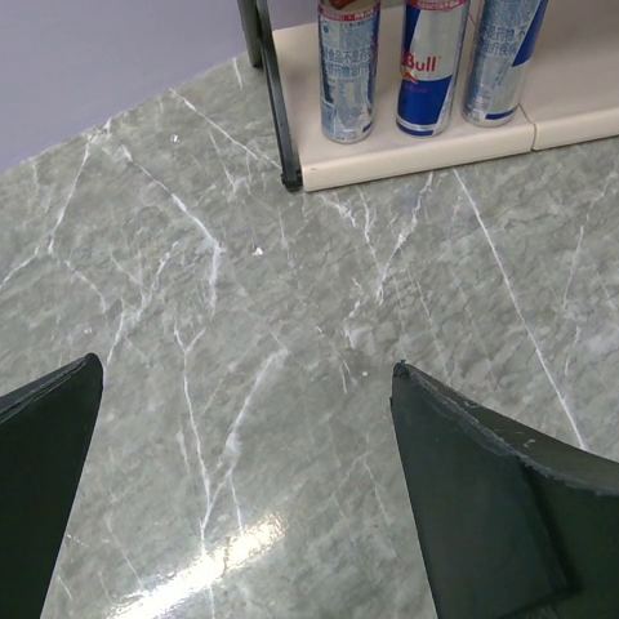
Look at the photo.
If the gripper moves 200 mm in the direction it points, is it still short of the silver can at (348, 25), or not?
Yes
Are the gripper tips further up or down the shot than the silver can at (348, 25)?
Down
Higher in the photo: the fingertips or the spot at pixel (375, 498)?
The fingertips
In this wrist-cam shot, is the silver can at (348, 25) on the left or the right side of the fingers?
Right
